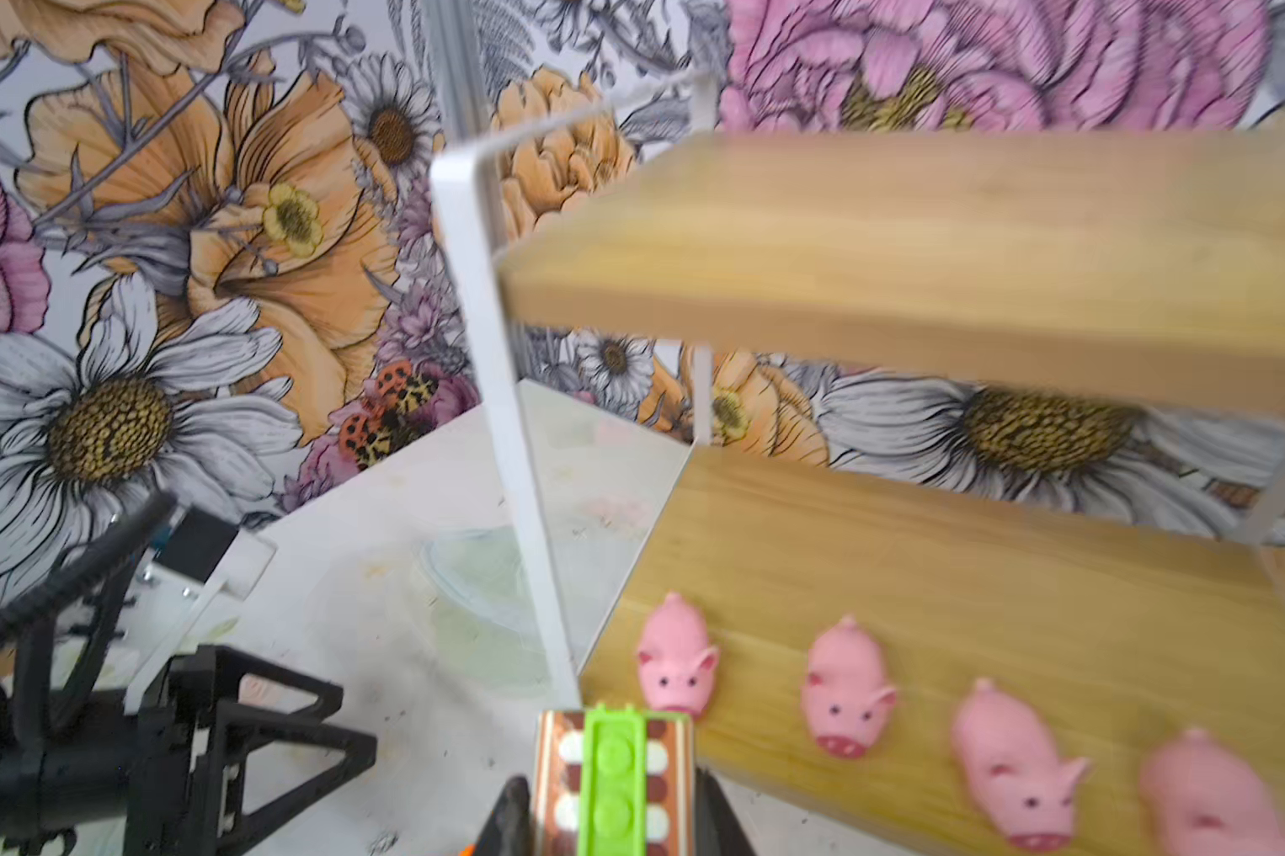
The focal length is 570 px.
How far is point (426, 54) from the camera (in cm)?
62.3
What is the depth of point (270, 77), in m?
0.53
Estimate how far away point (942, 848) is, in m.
0.20
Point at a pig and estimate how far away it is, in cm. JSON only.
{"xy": [1022, 784], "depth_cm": 18.5}
